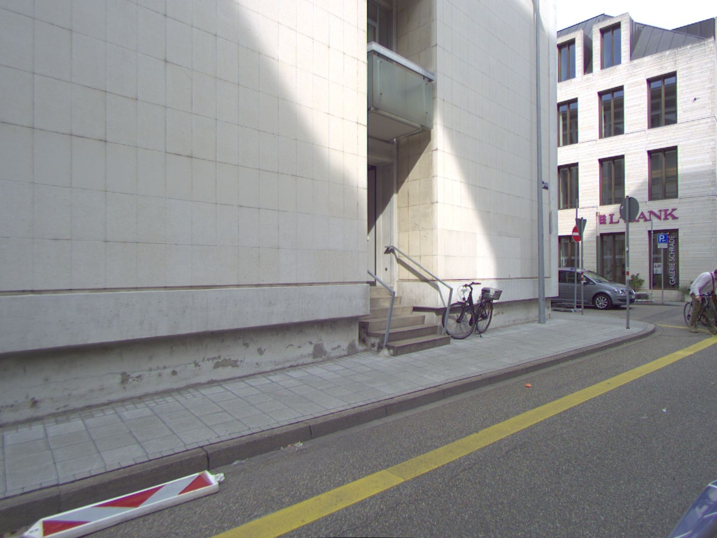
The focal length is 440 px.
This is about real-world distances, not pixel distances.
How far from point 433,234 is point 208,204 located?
15.6 ft

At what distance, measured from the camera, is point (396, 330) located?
762cm

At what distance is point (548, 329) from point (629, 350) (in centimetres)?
195

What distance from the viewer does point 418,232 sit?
9.11m

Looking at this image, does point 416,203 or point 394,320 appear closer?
point 394,320

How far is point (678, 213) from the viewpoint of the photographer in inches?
869

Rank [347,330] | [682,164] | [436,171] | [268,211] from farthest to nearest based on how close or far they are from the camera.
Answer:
[682,164] > [436,171] > [347,330] > [268,211]

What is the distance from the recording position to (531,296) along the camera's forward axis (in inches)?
452

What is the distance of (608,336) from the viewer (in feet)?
31.1

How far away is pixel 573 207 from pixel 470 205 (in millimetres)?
19196

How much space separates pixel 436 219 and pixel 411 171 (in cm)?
117

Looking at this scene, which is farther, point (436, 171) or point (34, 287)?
point (436, 171)

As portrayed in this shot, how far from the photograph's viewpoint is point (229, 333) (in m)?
5.77

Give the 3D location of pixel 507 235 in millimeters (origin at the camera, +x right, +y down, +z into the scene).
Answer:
(3624, -775, 10705)

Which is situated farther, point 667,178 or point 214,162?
point 667,178

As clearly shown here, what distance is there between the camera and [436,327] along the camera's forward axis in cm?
846

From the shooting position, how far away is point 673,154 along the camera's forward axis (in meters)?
23.9

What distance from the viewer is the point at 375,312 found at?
8.16 m

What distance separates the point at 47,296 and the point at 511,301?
9593 mm

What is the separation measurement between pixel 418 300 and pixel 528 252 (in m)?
4.12

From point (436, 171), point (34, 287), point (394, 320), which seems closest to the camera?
point (34, 287)

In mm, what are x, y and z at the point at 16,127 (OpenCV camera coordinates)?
(-3175, -1262, 4175)

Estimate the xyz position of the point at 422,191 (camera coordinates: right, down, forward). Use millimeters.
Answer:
(1312, -1523, 9037)
